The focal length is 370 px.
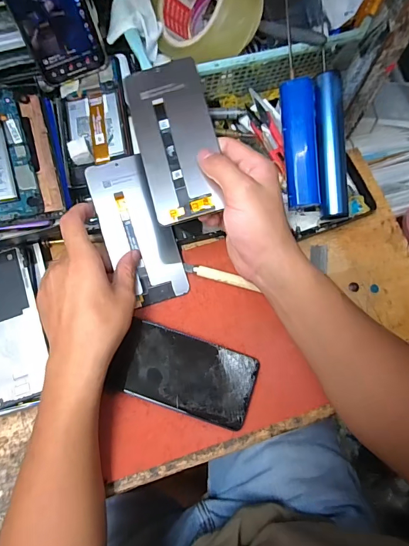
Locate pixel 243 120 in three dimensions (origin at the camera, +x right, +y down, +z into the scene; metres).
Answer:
(0.046, -0.181, 0.476)

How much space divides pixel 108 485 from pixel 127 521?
24.0 cm

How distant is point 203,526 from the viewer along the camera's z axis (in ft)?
1.561

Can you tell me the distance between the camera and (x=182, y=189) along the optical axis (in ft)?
1.170

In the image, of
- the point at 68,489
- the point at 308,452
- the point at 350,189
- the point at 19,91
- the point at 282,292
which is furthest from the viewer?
the point at 308,452

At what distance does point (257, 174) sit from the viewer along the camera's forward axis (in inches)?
13.36

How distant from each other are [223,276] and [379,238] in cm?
19.1

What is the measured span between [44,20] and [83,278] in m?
0.275

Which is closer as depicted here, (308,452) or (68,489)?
(68,489)

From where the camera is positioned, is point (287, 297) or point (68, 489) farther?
point (287, 297)

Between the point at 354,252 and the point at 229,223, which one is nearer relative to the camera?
the point at 229,223

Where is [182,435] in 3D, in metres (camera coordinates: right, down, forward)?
(-0.021, 0.159, 0.349)

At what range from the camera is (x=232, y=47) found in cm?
43.7

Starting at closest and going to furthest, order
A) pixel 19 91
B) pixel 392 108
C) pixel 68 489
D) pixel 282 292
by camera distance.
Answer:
pixel 68 489 → pixel 282 292 → pixel 19 91 → pixel 392 108

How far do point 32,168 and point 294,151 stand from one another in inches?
10.77

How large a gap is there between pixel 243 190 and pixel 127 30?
25.5 cm

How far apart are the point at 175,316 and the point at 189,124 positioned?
187 millimetres

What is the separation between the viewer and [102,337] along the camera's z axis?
0.311 m

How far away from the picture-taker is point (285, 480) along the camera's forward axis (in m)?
0.486

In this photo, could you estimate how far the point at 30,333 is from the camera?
0.364m

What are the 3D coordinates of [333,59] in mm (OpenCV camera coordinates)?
(152, -250, 484)

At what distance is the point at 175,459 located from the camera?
34.0cm

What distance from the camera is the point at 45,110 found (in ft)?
1.370
